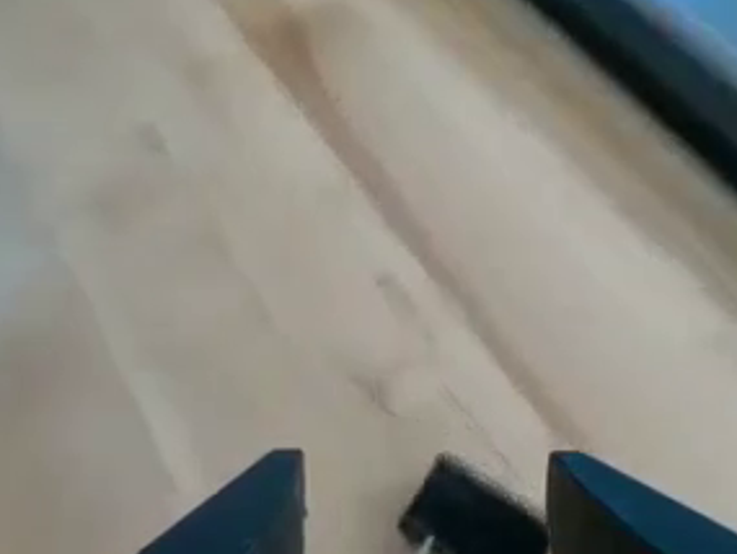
How far is the point at x=629, y=332 from the point at x=730, y=249?
(1) 4.7 cm
(2) 3.1 cm
(3) 7.0 cm
(4) 10.4 cm
1
From this vantage point, how far off is the point at x=647, y=148?
(1) 17.0 cm
(2) 10.3 cm
(3) 6.2 cm
(4) 28.2 cm
4
Can you tell how far the point at x=365, y=213 is from the camera?
(1) 17.9 cm
(2) 26.3 cm
(3) 38.7 cm
2
Estimate how far from the lens the point at x=159, y=60 is.
(1) 21.8 cm
(2) 30.6 cm
(3) 15.6 cm
(4) 11.1 cm
2
Quick one: the point at x=629, y=332 or the point at x=104, y=110, which is farther out from the camera?
(1) the point at x=104, y=110
(2) the point at x=629, y=332
1
